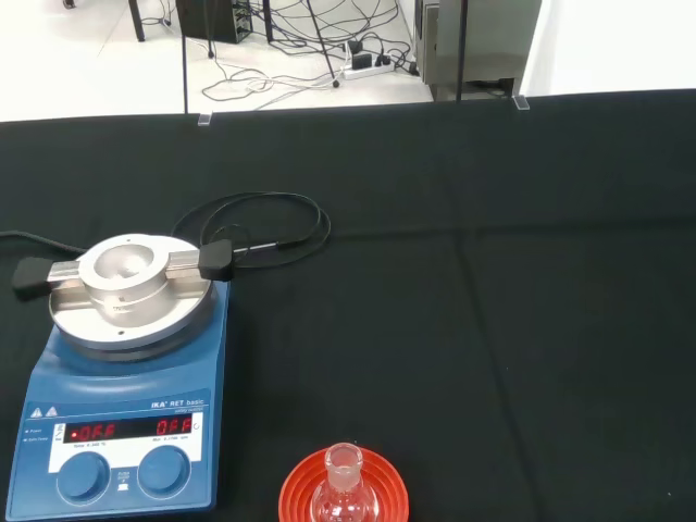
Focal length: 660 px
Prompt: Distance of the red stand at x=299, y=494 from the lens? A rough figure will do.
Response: around 50 centimetres

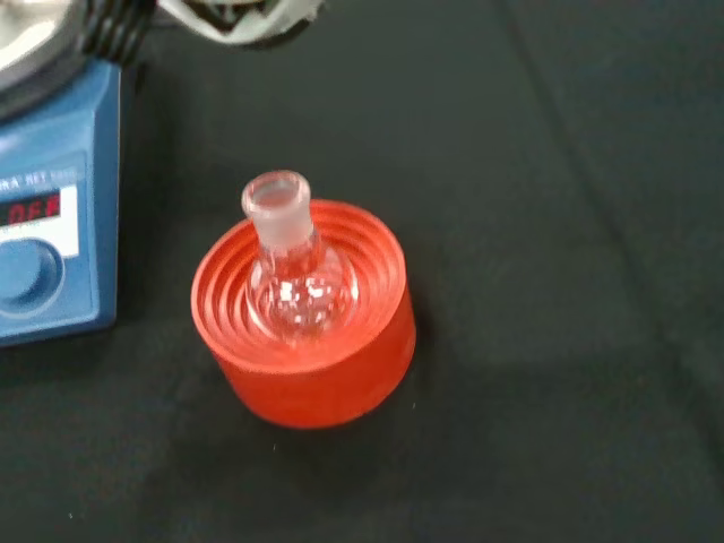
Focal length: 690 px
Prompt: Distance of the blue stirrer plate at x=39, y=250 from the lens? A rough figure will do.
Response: around 34 centimetres

